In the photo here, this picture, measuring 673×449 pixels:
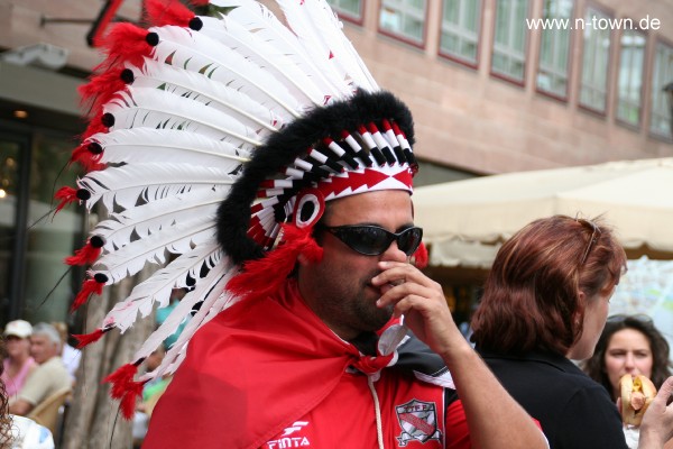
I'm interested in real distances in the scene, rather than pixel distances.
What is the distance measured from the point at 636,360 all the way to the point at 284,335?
8.19 ft

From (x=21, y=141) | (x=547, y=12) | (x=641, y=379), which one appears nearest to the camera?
(x=641, y=379)

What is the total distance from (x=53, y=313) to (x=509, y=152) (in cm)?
856

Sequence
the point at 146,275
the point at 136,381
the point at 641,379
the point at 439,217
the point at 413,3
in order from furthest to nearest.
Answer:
the point at 413,3, the point at 439,217, the point at 146,275, the point at 641,379, the point at 136,381

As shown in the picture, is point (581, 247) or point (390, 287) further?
point (581, 247)

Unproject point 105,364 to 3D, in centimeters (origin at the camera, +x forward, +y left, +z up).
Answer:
(464, 112, -68)

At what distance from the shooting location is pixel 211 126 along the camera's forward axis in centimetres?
238

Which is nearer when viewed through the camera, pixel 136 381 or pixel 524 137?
pixel 136 381

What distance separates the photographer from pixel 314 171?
89.3 inches

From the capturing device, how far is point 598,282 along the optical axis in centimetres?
253

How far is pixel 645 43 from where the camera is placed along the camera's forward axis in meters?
19.6

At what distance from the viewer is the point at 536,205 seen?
20.5 ft

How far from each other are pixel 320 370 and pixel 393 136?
604 mm

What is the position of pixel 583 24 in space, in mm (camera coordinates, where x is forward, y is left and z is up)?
(17516, -4557, 3689)

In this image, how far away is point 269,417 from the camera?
2016 mm

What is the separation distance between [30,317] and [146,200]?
808cm

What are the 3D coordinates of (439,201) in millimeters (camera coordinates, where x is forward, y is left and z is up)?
(7199, -777, 174)

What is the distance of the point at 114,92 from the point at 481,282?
680 cm

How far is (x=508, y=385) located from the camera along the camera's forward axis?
2400mm

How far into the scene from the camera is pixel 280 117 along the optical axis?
2.36 m

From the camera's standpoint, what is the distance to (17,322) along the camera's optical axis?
25.1ft

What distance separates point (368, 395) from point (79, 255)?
826 millimetres

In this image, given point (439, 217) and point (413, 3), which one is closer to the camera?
point (439, 217)
